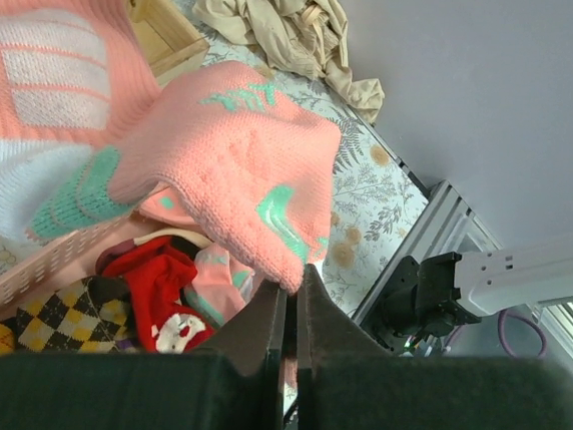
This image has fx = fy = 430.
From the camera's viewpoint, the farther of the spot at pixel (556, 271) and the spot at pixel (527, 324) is the spot at pixel (527, 324).
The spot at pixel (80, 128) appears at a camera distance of 14.9 cm.
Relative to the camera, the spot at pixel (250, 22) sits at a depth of 65.3 cm.
